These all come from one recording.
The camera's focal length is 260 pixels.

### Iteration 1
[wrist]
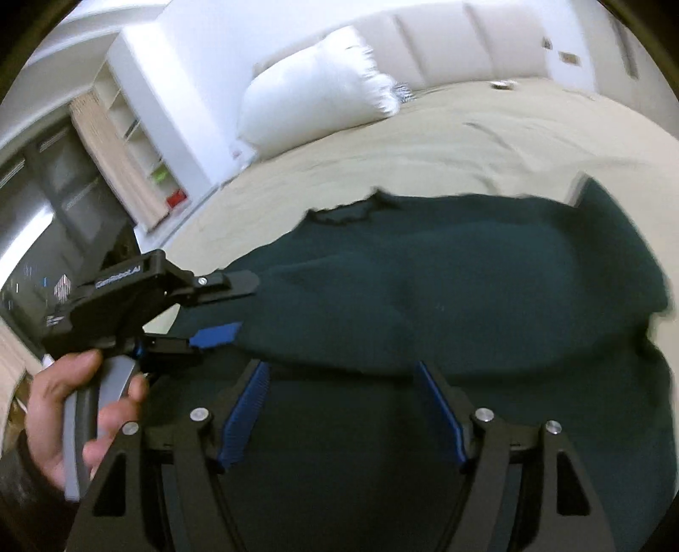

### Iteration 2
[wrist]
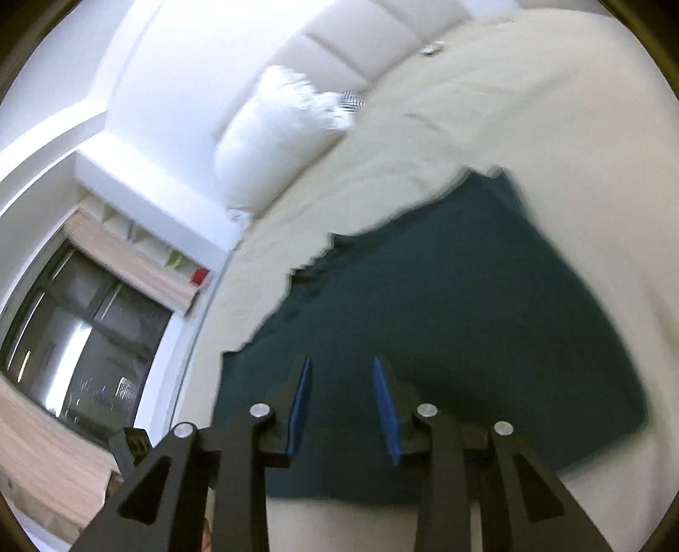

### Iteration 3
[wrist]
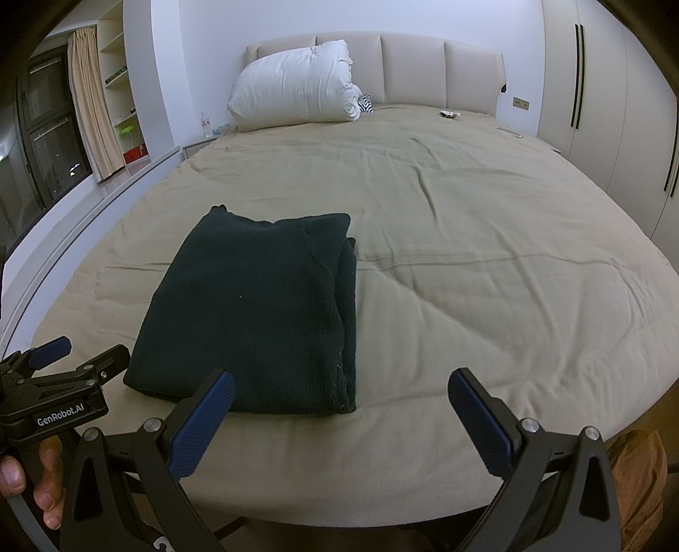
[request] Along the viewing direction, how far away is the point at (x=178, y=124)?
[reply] ~142.6cm.
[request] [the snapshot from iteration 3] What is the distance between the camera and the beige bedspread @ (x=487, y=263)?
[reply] ~31.4cm.
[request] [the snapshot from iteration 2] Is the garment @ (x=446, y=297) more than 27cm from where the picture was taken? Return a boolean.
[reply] False
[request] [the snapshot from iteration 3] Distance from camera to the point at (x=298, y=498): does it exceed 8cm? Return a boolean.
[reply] True
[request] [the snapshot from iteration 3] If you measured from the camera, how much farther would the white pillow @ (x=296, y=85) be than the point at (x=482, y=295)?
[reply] ~60.6cm.
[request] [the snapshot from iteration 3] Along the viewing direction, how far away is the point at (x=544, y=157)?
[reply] ~74.9cm.
